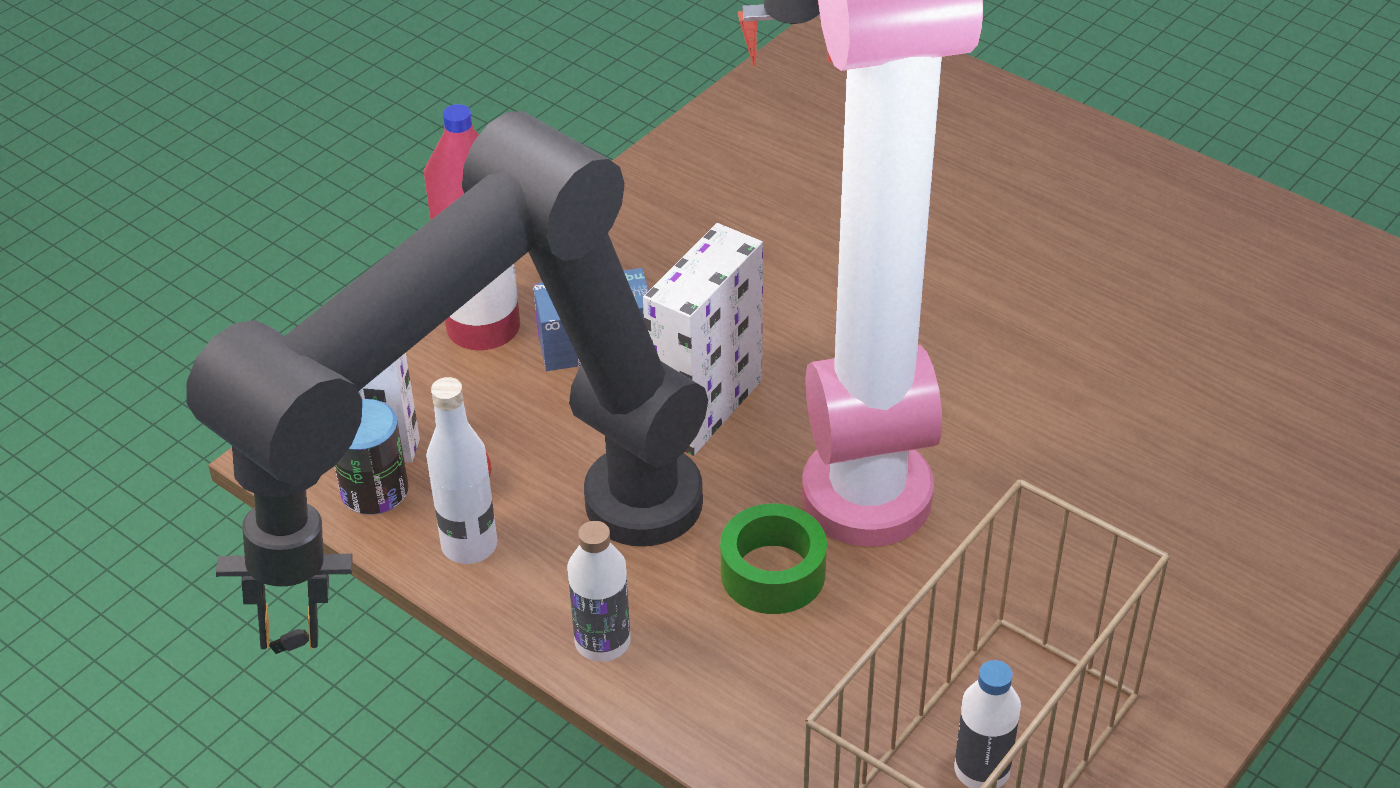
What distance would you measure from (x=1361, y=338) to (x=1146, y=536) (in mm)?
424

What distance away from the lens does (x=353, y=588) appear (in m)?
2.897

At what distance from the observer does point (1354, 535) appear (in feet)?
6.976

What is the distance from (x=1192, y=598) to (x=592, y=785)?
924mm

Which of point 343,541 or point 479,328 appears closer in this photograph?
point 343,541

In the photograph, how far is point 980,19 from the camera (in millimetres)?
1692

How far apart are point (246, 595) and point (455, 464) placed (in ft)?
1.084

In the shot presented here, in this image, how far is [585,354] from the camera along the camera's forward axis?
76.05 inches

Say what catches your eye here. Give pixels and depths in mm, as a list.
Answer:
- bottle (459,479): 2026 mm

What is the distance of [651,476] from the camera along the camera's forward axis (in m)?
2.092

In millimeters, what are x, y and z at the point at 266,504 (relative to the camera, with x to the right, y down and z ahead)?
(-362, 92, 1675)

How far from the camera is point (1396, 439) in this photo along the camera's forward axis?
2225 mm

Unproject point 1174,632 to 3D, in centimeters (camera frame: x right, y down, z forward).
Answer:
(48.2, 24.2, 203.8)

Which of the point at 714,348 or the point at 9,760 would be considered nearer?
the point at 714,348

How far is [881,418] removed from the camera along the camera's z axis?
202.0 centimetres

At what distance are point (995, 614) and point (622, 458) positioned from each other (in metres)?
0.415

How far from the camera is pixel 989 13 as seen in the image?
390.3 cm

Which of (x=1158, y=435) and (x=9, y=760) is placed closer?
(x=1158, y=435)
